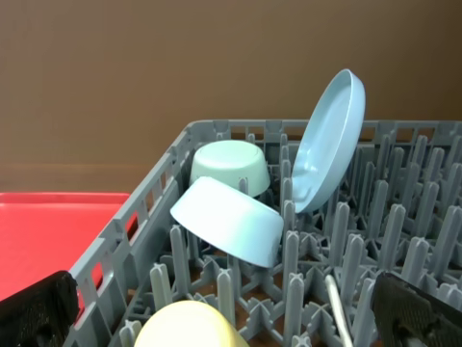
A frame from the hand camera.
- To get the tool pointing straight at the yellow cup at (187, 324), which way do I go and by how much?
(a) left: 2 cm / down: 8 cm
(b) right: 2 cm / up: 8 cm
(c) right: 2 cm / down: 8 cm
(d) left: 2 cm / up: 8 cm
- a
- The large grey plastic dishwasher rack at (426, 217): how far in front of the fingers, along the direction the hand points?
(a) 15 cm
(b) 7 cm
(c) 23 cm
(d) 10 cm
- c
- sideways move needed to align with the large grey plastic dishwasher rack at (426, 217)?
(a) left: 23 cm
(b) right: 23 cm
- b
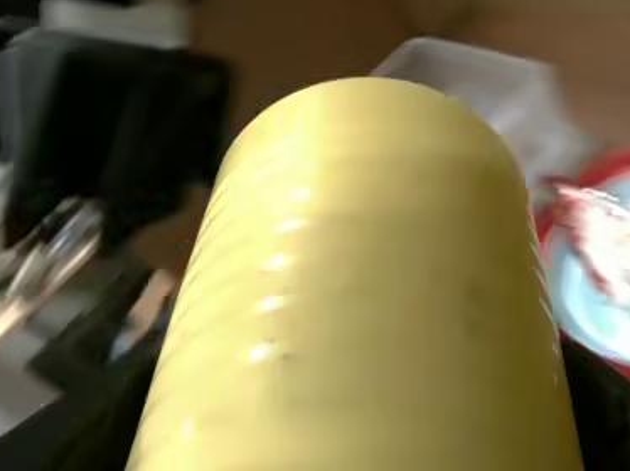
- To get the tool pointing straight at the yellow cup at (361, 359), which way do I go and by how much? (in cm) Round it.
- Right: 0 cm / up: 2 cm.
